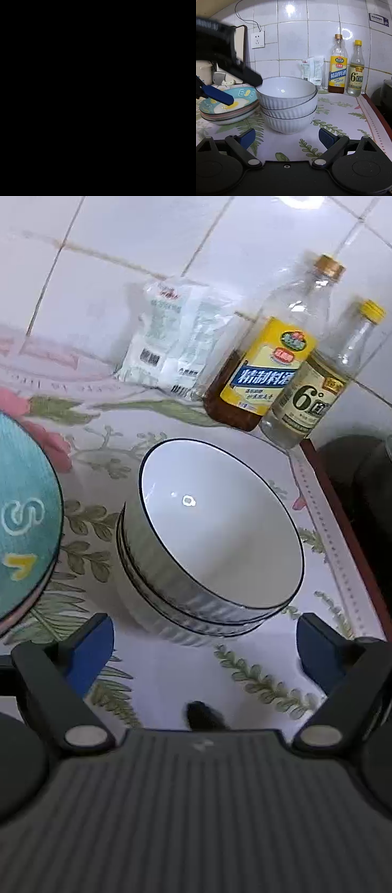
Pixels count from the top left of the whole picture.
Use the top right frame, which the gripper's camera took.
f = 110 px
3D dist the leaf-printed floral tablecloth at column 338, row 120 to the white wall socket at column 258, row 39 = 543 millimetres
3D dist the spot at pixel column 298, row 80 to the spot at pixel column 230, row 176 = 238 millimetres
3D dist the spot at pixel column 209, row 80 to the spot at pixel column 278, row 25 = 578 millimetres
